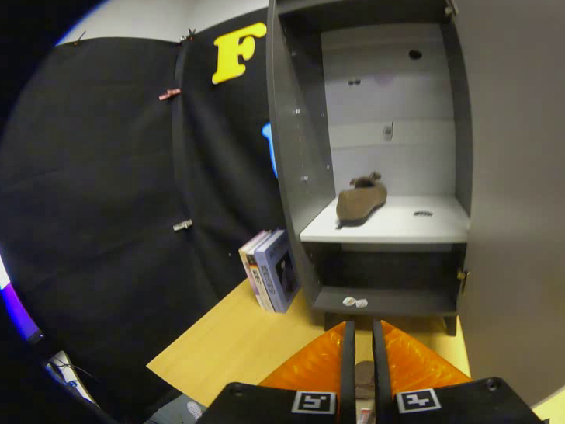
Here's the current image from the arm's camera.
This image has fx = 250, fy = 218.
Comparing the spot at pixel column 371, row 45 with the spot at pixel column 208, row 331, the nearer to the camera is the spot at pixel column 371, row 45.
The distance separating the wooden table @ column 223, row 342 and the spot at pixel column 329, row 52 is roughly 33.3 cm.
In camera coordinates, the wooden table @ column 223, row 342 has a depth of 21.7 cm.
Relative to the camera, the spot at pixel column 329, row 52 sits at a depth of 19.7 cm.
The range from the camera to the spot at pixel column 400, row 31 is 16.1 cm.
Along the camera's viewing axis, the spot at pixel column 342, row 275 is 21.3 cm out.
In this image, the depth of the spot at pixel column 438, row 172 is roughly 19.3 cm.
